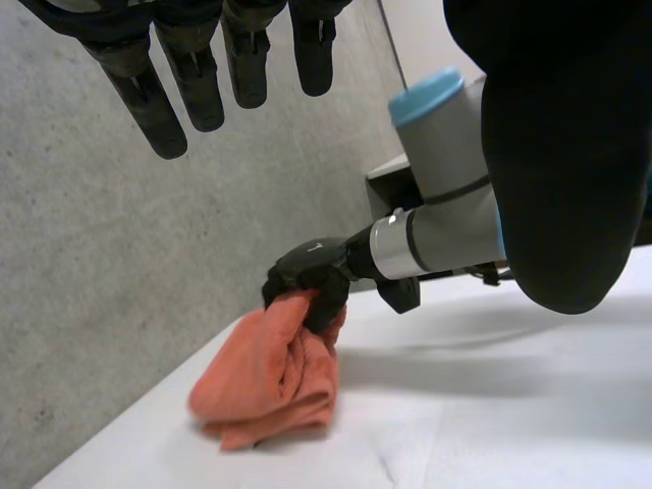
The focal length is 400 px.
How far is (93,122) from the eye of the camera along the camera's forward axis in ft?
2.38

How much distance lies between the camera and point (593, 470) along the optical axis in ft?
0.92

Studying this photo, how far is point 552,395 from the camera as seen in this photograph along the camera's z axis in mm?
358

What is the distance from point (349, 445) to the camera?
0.39 m

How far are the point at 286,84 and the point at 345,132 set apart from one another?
15.60 inches

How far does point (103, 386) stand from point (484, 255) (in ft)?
2.06

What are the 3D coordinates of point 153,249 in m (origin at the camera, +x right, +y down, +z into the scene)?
(-0.340, 0.002, 0.780)

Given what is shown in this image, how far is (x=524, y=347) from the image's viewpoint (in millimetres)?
439

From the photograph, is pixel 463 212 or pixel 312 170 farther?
pixel 312 170

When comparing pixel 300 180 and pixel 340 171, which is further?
pixel 340 171

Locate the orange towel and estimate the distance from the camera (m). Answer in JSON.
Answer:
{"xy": [267, 379], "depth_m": 0.396}

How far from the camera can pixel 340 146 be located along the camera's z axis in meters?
1.60

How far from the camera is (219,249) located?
93.1cm

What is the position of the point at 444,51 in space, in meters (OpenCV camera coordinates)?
(0.625, -1.046, 2.111)

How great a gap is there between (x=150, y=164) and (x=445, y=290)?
62.6 centimetres

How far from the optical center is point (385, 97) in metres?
2.21

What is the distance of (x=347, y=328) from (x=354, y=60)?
1.64 meters

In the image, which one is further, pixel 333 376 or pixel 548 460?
pixel 333 376
